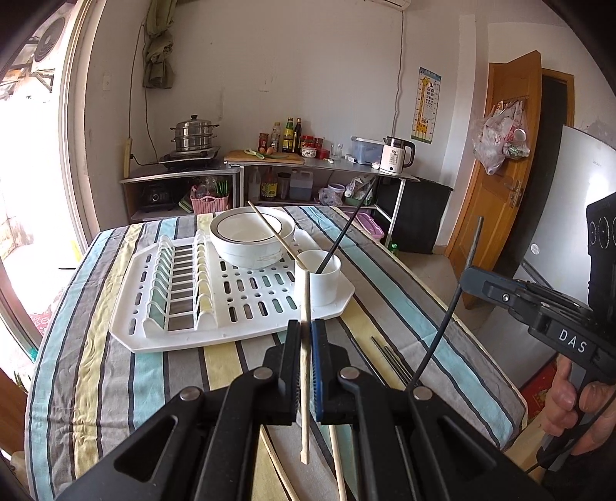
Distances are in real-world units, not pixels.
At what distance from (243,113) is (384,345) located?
1.65 meters

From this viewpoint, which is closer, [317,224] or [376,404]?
[376,404]

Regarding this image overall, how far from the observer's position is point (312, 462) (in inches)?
6.98

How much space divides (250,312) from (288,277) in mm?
104

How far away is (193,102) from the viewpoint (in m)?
1.23

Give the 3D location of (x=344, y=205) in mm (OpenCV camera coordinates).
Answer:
(300, -439, 1704)

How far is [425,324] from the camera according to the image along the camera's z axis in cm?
35.7

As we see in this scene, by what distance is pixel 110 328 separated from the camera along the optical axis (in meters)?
0.25

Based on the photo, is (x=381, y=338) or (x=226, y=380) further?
(x=381, y=338)

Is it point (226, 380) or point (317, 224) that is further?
point (317, 224)

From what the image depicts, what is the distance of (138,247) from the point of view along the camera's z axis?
450 millimetres

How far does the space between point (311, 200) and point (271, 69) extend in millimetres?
1039

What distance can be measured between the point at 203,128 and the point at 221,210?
51.6cm

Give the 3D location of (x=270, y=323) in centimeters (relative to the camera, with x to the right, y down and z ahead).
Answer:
(-4.7, 8.0, 32.0)

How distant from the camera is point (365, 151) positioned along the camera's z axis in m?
1.45

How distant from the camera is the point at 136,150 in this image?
1.09m

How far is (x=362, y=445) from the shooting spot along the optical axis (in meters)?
0.05
